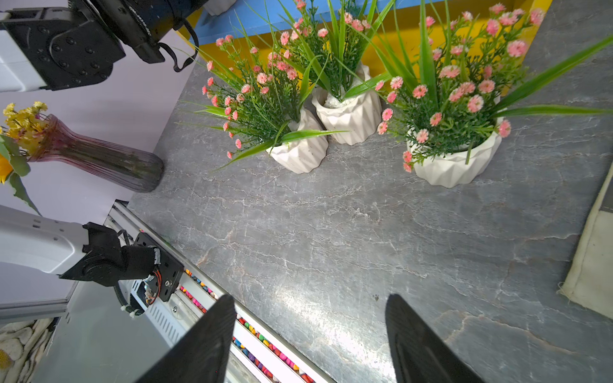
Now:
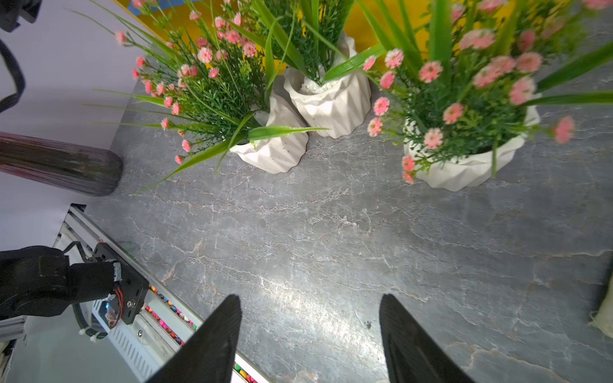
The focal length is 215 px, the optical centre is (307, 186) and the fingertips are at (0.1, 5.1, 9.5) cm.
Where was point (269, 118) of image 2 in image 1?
[300, 125]
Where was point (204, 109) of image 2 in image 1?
[253, 117]
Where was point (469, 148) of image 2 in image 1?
[453, 146]
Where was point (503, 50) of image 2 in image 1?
[466, 79]
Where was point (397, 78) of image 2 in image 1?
[400, 96]
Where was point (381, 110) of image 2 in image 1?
[387, 117]
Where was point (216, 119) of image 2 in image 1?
[260, 125]
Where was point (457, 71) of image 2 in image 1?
[441, 91]
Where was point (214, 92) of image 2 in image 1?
[263, 104]
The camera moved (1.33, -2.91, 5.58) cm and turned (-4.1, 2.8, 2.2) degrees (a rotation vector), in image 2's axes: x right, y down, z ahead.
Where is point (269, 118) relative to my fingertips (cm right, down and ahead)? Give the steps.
Match in image 1: (300, 125)
Lens distortion: small
Without the rotation = (300, 125) rotated by (4.1, -2.8, -2.2) degrees = (286, 108)
Shift in x = 286 − 269 = 17 px
Pixels from centre = 286 − 307 = -21 px
Depth = (focal length × move right − pixels from centre × move ahead) ÷ shift = (215 × 1.33 − (-21) × 5.58) ÷ 17 = (285.95 − (-117.18)) ÷ 17 = 403.13 ÷ 17 = 23.7 cm
Right of the camera ≈ -4.2 cm
Down from the camera ≈ -7.0 cm
Offset = (right, down, depth) − fingertips = (-4.2, -7.0, 23.7) − (0.1, 5.1, 9.5) = (-4.3, -12.1, 14.2) cm
Would closing now pinch that exact spot? no
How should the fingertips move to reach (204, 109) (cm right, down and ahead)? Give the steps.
Match in image 1: (253, 117)
Lens distortion: small
Without the rotation = (253, 117) rotated by (4.1, -2.8, -2.2) degrees = (237, 101)
Shift in x = 237 − 204 = 33 px
Pixels from centre = 237 − 307 = -70 px
Depth = (focal length × move right − pixels from centre × move ahead) ÷ shift = (215 × 1.33 − (-70) × 5.58) ÷ 33 = (285.95 − (-390.6)) ÷ 33 = 676.55 ÷ 33 = 20.5 cm
Right of the camera ≈ -9.9 cm
Down from the camera ≈ -6.8 cm
Offset = (right, down, depth) − fingertips = (-9.9, -6.8, 20.5) − (0.1, 5.1, 9.5) = (-10.0, -11.9, 11.0) cm
Would closing now pinch that exact spot? no
